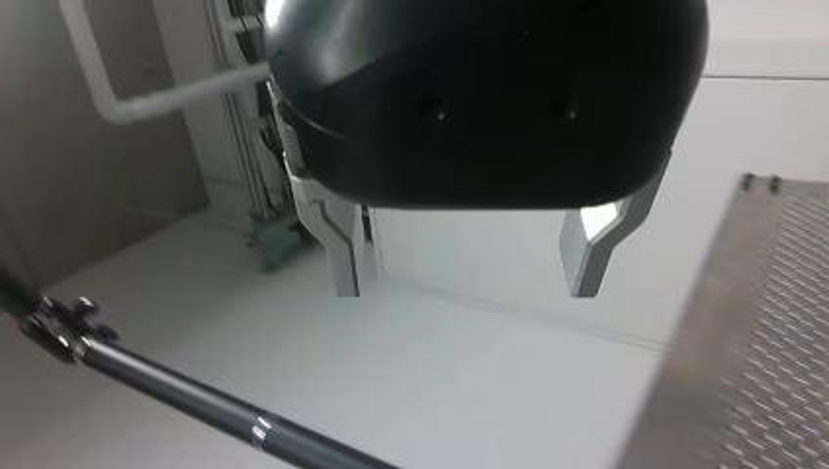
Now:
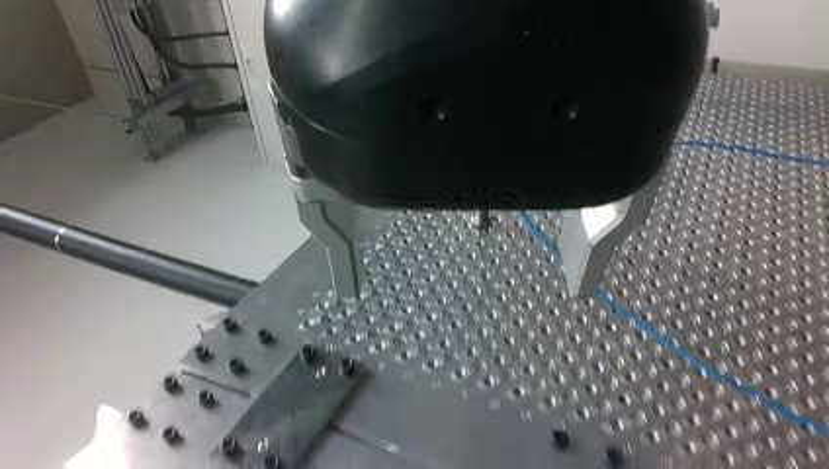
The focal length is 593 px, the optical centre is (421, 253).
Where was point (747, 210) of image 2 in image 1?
out of view
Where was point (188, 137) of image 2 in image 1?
[304, 250]
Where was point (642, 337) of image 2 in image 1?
out of view
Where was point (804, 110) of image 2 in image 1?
out of view
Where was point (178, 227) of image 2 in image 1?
[297, 348]
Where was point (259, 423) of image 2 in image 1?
out of view
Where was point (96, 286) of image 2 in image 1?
hidden
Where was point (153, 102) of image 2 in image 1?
[274, 217]
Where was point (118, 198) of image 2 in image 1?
[235, 313]
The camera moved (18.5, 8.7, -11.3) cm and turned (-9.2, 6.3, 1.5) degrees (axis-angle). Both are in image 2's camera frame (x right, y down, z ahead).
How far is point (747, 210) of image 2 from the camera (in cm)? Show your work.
Same point in image 1: out of view, so can't triangulate
Depth by eye: about 51.8 cm
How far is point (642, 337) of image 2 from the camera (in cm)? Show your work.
Same point in image 1: out of view, so can't triangulate
Depth by eye: about 40.7 cm
